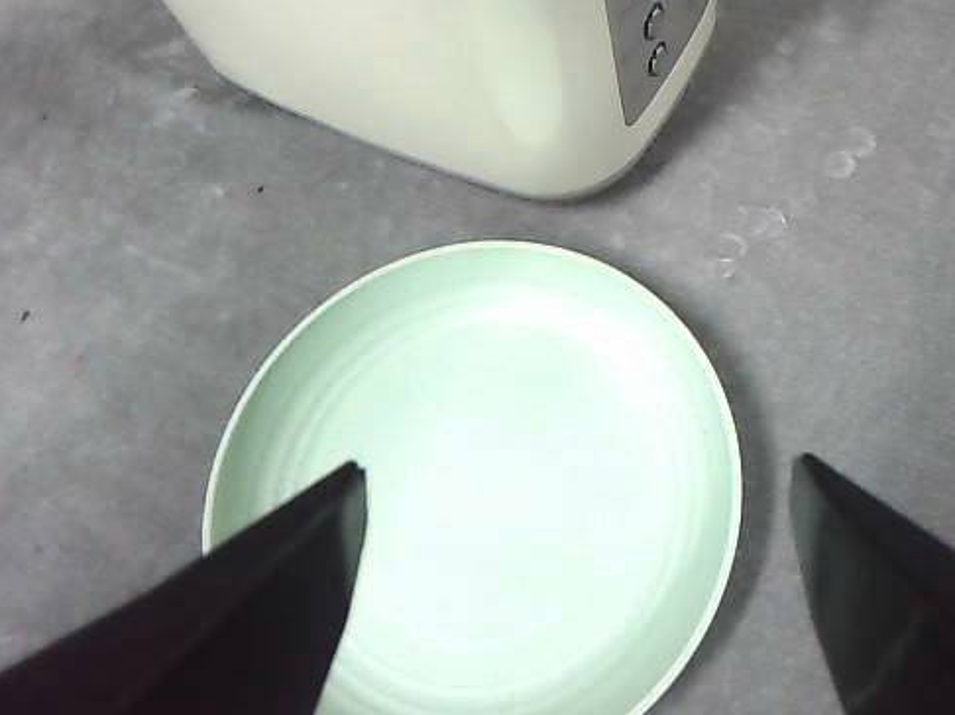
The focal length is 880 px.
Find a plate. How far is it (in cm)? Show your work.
Pixel: (504, 472)
Opposite edges: (207, 495), (741, 495)
Size in pixels = 741 - 207 = 534 px
Actual size ≈ 19.9 cm
Distance from the camera = focal length * actual size / size in pixels = 880 * 19.9 / 534 = 32.8 cm
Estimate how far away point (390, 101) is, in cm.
36.9
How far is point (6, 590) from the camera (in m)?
0.358
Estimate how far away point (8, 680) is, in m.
0.072
